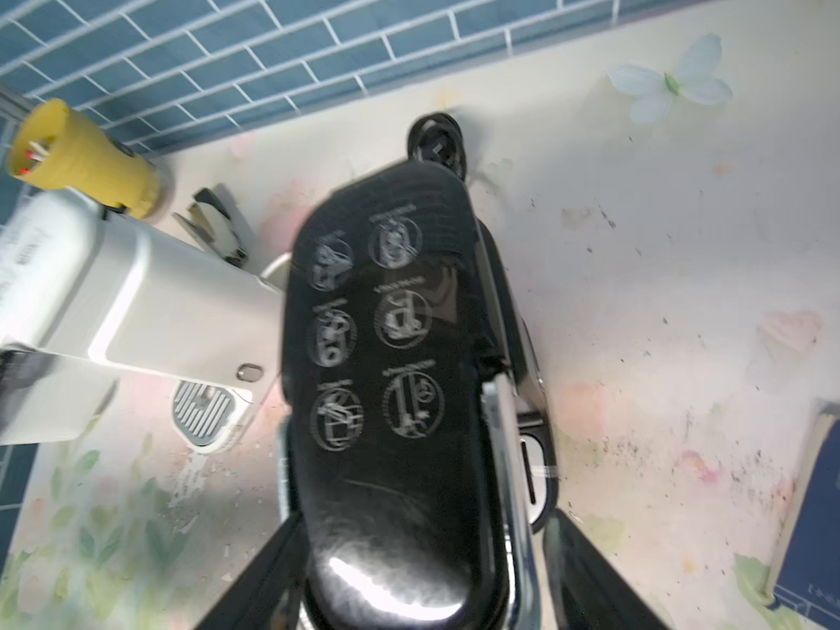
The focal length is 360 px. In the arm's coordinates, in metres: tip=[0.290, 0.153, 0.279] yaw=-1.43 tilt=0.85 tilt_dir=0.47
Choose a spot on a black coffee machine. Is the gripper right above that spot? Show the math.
Black coffee machine: pixel (385, 348)
Where the gripper would land: (444, 513)
Error right in the image ≈ -0.021 m
Error up in the image ≈ 0.051 m
Image right, in the arm's axes = (cos(yaw), sin(yaw)) = (cos(-1.43), sin(-1.43)) = (0.140, -0.990)
Image up, in the arm's axes = (-sin(yaw), cos(yaw)) = (0.990, 0.140)
Move = error right × image right + error up × image up = -0.021 × (0.140, -0.990) + 0.051 × (0.990, 0.140) = (0.048, 0.028) m
New position = tip + move = (0.290, 0.153) + (0.048, 0.028) = (0.338, 0.181) m
Length of the move = √(0.048² + 0.028²) = 0.056 m
Lined up (within 0.02 m)? 0.056 ≥ 0.02, so no
